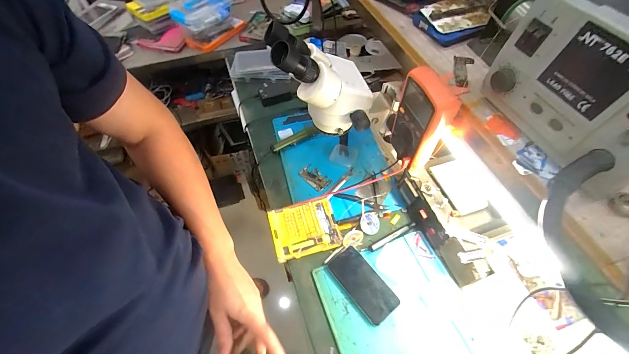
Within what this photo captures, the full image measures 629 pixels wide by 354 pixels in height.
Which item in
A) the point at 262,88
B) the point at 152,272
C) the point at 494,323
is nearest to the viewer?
the point at 152,272

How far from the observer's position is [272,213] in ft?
1.98

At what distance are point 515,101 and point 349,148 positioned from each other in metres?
0.40

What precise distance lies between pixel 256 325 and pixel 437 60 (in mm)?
490

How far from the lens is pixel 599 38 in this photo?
0.25 meters

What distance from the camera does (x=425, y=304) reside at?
531 mm

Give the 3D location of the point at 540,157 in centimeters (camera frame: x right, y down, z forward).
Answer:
(26.8, -2.3, 33.8)

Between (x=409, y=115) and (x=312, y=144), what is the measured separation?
12.33 inches

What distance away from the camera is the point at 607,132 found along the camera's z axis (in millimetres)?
265

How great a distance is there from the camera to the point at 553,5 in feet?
0.90

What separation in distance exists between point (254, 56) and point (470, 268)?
81.3cm

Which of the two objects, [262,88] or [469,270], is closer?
[469,270]

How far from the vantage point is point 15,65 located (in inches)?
7.30

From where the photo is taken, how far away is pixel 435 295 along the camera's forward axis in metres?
0.53

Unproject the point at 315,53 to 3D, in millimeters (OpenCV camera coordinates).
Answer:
(2, -219, 504)

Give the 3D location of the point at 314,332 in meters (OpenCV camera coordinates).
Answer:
(0.000, 0.280, 0.515)

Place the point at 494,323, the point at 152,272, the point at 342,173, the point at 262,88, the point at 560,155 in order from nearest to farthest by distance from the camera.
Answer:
the point at 152,272, the point at 560,155, the point at 494,323, the point at 342,173, the point at 262,88

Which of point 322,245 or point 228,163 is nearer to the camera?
point 322,245

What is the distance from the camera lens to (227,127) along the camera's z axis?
1.38 m

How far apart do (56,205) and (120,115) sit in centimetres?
16.4

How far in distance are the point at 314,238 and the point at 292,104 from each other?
1.383 feet

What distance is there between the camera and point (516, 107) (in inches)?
13.29

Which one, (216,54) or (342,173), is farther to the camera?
(216,54)
